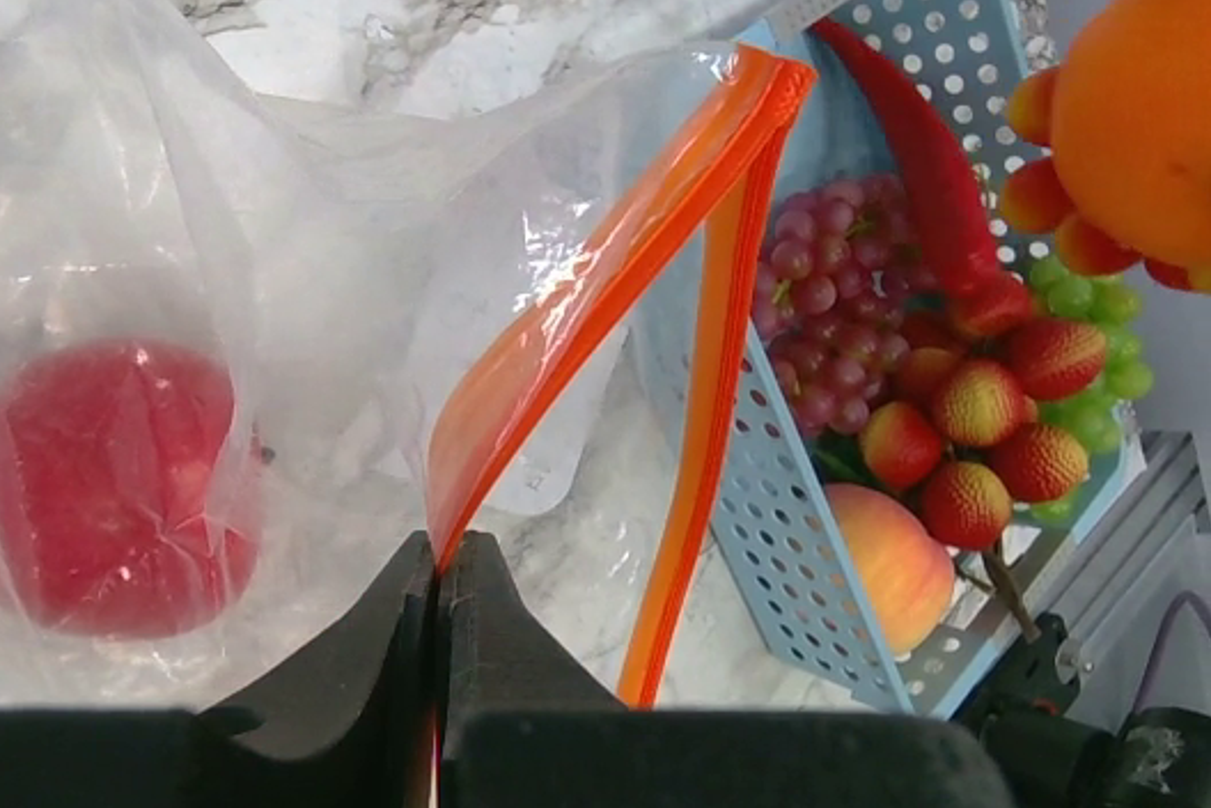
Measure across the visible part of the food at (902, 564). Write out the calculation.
Actual size ≈ 6.5 cm
Edge pixels: (874, 493), (929, 631)
Apparent size = √((929 - 874)² + (631 - 493)²) = 149 px
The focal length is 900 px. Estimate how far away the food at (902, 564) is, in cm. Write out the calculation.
Depth = focal length · actual size / apparent size = 900 · 6.5 / 149 = 39.3 cm
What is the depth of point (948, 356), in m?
0.405
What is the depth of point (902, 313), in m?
0.415
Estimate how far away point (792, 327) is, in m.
0.404
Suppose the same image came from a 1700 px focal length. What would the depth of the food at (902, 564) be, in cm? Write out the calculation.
Depth = focal length · actual size / apparent size = 1700 · 6.5 / 149 = 74.2 cm
